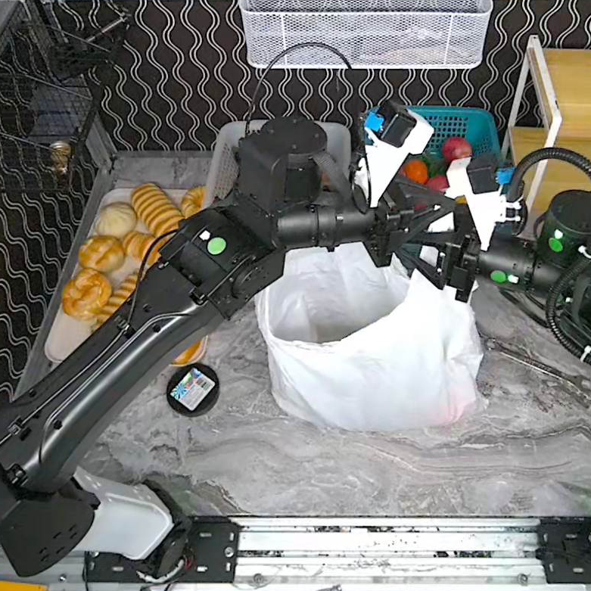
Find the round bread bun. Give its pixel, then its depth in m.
(90, 292), 0.964 m
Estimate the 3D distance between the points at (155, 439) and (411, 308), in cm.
47.2
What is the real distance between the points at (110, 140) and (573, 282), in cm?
104.0
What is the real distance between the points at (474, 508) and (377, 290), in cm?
33.5
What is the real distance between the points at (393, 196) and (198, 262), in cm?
18.8
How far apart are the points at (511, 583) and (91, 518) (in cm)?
57.4
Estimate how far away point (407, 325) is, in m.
0.68
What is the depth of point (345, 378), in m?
0.76
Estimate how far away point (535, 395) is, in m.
0.90
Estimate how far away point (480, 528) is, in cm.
78.8
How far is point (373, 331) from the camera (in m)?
0.68
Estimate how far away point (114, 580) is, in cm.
73.3
